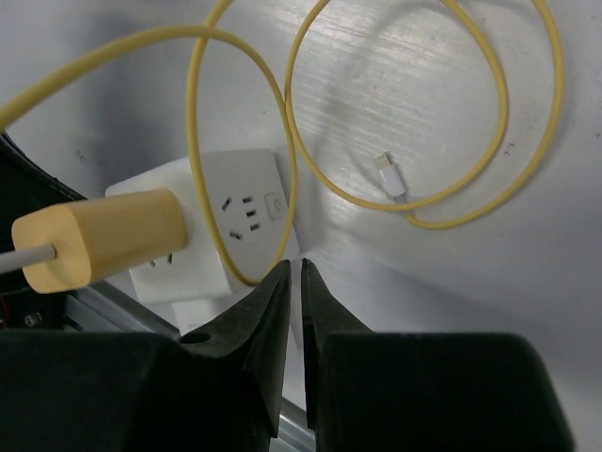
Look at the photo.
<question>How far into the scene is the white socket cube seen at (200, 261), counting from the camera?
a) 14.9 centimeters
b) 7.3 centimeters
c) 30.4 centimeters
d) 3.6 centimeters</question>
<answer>a)</answer>
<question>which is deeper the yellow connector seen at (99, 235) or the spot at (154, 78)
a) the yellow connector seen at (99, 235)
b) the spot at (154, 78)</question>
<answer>b)</answer>
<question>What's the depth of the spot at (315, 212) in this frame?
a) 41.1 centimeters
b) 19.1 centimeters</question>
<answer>b)</answer>
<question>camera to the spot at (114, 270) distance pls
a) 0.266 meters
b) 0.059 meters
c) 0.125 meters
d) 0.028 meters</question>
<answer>c)</answer>
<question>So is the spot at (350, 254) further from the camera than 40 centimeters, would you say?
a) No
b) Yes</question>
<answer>a)</answer>
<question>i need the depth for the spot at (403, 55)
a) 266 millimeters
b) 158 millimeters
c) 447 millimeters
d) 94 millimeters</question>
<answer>b)</answer>
